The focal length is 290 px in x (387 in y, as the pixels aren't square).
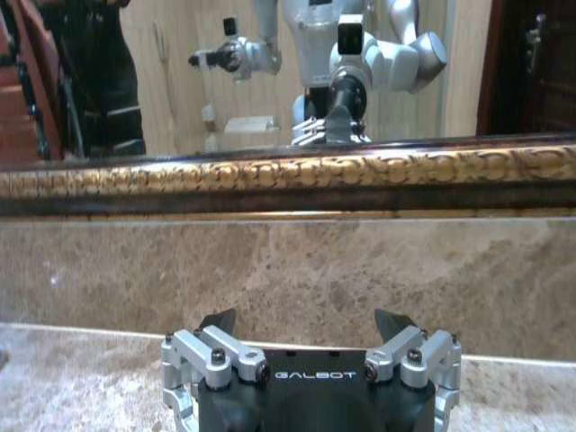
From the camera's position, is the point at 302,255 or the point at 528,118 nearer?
the point at 302,255

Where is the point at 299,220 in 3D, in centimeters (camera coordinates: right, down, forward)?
(0.8, -0.2, 29.9)

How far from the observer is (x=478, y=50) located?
4.653 ft

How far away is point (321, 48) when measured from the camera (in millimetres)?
984

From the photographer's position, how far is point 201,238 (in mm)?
325

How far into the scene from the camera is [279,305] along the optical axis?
1.100ft

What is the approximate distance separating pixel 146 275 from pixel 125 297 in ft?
0.150

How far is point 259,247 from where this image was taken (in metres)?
0.316

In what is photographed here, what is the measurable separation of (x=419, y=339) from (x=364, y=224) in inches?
5.88

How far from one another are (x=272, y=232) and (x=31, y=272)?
0.340 metres

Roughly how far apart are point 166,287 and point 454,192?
323mm

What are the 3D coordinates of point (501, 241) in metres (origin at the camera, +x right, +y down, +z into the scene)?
(0.196, 0.013, 0.270)

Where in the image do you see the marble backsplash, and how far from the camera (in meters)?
(297, 271), 0.317 meters

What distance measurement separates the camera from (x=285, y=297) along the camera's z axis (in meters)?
0.330

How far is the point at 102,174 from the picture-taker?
1.010 feet

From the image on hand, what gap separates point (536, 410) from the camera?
26.8 cm

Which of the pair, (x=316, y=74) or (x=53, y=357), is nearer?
(x=53, y=357)

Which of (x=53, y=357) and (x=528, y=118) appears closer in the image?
(x=53, y=357)
